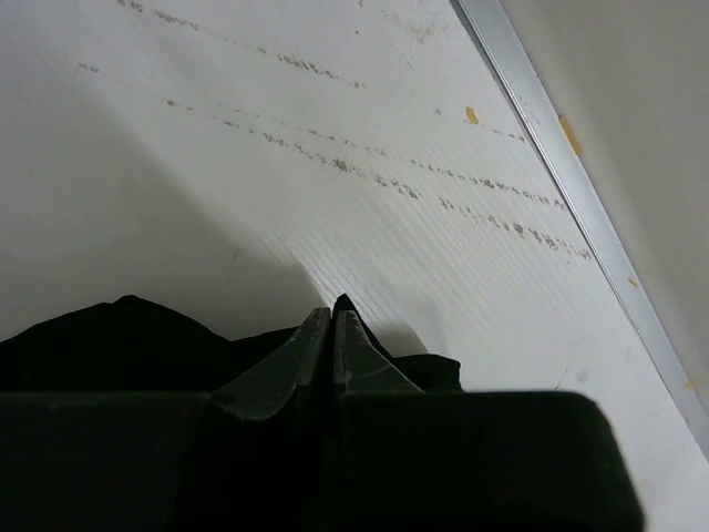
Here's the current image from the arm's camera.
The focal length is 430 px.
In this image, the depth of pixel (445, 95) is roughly 7.6 inches.
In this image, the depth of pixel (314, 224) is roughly 7.0 inches.
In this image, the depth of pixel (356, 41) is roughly 6.9 inches.
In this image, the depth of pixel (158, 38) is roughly 5.9 inches.
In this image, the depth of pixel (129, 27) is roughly 5.7 inches.
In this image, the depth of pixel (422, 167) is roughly 7.6 inches.
